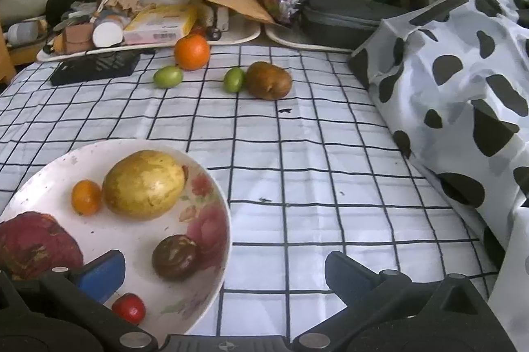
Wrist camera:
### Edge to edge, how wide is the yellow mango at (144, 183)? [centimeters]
It measures about 6.2 cm.

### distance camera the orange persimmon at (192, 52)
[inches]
It's roughly 15.3 in from the lens.

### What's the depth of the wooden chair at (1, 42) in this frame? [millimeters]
685 mm, roughly.

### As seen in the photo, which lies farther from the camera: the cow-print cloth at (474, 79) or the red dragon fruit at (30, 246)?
The cow-print cloth, I'd say.

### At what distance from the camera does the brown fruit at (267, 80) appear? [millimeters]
335 mm from the camera.

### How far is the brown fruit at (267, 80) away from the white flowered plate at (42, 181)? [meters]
They're about 0.262 m apart.

